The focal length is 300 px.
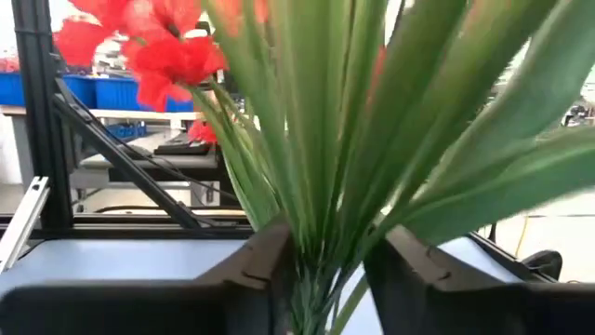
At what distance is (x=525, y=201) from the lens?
8.2cm

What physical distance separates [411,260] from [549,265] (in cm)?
51.3

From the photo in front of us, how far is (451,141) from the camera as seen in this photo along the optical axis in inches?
3.04

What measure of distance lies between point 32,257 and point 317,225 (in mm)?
533

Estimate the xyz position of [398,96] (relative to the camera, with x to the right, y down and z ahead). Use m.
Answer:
(0.023, -0.017, 0.071)

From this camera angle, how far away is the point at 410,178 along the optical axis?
0.082 metres

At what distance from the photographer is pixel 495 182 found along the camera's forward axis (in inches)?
3.25

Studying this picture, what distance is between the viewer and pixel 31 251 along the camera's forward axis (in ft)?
1.457

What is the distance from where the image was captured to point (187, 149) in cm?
94.7

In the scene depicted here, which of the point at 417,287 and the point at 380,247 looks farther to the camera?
the point at 380,247

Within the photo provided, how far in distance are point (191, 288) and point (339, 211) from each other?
0.179ft

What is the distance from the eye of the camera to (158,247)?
0.476m

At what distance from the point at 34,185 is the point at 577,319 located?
61.4 centimetres

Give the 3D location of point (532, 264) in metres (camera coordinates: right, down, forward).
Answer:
(0.335, 0.139, 0.430)

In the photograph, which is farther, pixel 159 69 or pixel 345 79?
pixel 159 69

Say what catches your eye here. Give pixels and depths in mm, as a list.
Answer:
- green stems (316,159): 80 mm

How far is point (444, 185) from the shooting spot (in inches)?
3.34

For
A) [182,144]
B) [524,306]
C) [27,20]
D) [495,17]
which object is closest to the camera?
[524,306]
